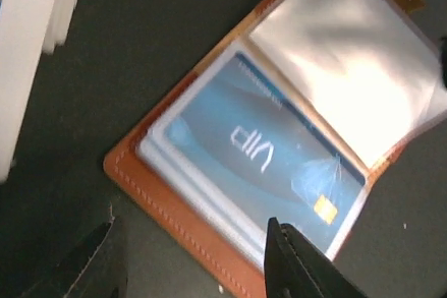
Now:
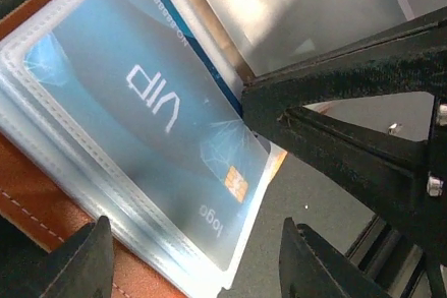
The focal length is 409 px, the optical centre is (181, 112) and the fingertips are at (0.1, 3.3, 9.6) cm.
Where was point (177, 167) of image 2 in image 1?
[270, 195]
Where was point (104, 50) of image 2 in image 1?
[215, 120]
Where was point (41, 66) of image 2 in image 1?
[174, 136]
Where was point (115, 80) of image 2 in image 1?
[222, 139]
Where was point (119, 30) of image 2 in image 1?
[226, 106]
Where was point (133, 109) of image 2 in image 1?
[236, 157]
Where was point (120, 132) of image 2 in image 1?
[226, 173]
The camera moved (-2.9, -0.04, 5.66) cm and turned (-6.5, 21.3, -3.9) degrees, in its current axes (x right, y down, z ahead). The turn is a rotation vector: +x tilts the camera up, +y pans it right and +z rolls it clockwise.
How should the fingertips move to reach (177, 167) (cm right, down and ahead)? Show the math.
In image 1: (270, 195)
Lens distortion: small
Without the rotation = (270, 195) rotated by (6.5, -21.3, 3.9) degrees = (112, 147)
Disparity in x = 112 - 177 = -65 px
Pixels from centre = 112 - 181 = -69 px
Depth = (focal length * move right - pixels from centre * move ahead) / disparity = (409 * (-2.9) - (-69) * 5.66) / (-65) = (-1186.1 - (-390.54)) / (-65) = -795.56 / (-65) = 12.2 cm
Right of the camera = (x - centre x) * depth / focal length = (177 - 181) * 12.2 / 409 = -0.1 cm
Down from the camera = (y - centre y) * depth / focal length = (167 - 112) * 12.2 / 409 = 1.6 cm
Offset = (right, down, depth) - fingertips = (-0.1, 1.6, 12.2) - (0.1, 3.3, 9.6) = (-0.2, -1.7, 2.6) cm
Between the fingers? no
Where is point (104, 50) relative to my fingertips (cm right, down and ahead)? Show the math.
In image 1: (215, 120)
Lens distortion: small
Without the rotation = (215, 120) rotated by (6.5, -21.3, 3.9) degrees = (60, 69)
Disparity in x = 60 - 104 = -44 px
Pixels from centre = 60 - 181 = -121 px
Depth = (focal length * move right - pixels from centre * move ahead) / disparity = (409 * (-2.9) - (-121) * 5.66) / (-44) = (-1186.1 - (-684.86)) / (-44) = -501.24 / (-44) = 11.4 cm
Right of the camera = (x - centre x) * depth / focal length = (104 - 181) * 11.4 / 409 = -2.1 cm
Down from the camera = (y - centre y) * depth / focal length = (50 - 112) * 11.4 / 409 = -1.7 cm
Offset = (right, down, depth) - fingertips = (-2.1, -1.7, 11.4) - (0.1, 3.3, 9.6) = (-2.2, -5.0, 1.8) cm
Between the fingers? no
